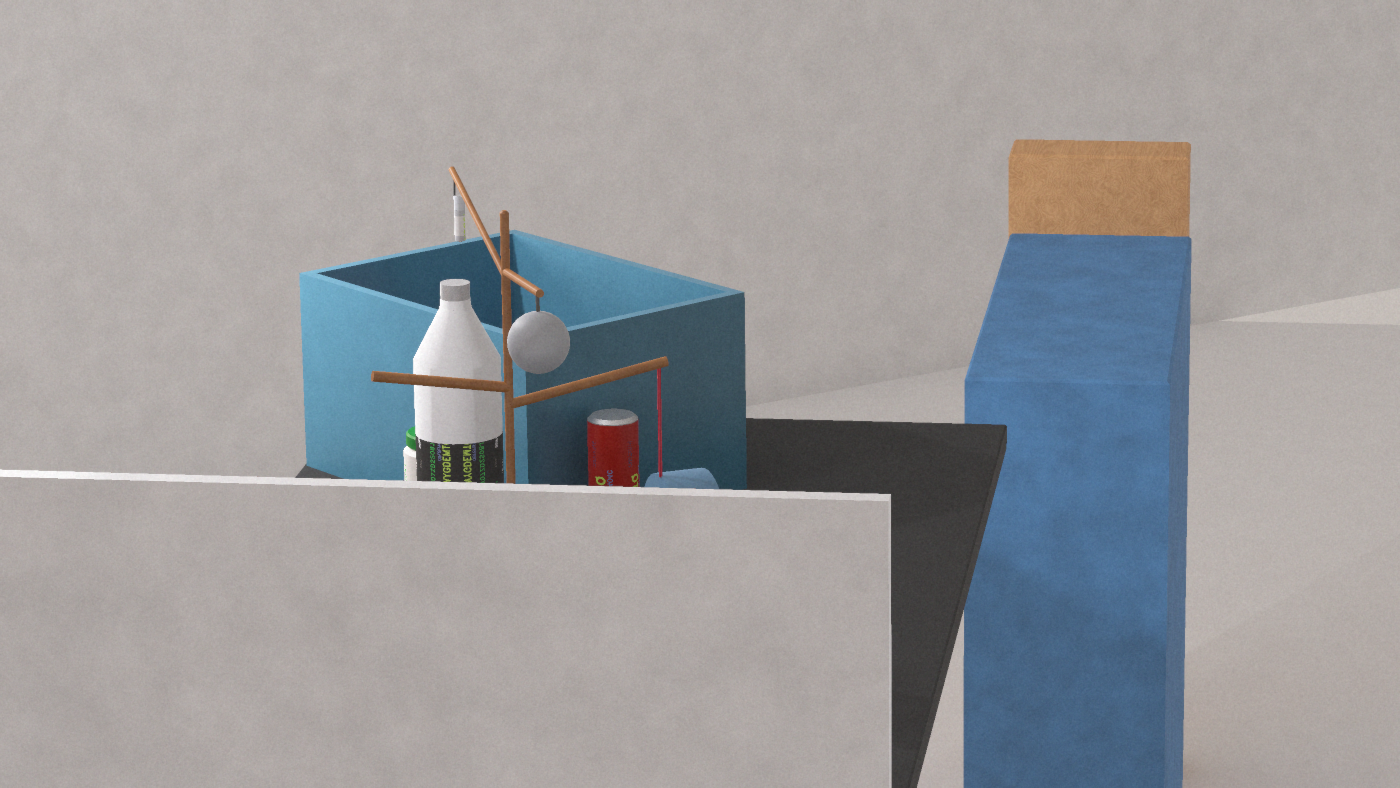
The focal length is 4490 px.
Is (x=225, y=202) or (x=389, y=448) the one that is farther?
(x=225, y=202)

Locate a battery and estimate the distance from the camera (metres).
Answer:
[459,218], 4.290 metres

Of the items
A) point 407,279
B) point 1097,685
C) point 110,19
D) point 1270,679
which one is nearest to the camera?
point 407,279

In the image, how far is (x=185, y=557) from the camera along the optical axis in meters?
3.719

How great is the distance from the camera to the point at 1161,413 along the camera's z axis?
5449 millimetres

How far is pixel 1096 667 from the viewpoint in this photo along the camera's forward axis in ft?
18.196

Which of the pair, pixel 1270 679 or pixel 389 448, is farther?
pixel 1270 679

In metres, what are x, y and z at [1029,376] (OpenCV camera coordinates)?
(0.401, -0.021, 5.471)

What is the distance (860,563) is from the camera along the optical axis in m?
3.639

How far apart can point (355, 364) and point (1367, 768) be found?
7.628 feet

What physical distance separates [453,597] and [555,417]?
0.999 m

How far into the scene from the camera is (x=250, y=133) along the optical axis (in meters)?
7.941

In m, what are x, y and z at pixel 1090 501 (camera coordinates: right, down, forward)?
(0.477, 0.131, 5.491)

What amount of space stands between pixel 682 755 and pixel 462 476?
864 mm

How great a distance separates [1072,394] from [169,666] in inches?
76.53

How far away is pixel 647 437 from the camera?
187.88 inches

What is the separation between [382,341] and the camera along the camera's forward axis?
4832 millimetres

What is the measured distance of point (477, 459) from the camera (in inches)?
177.59
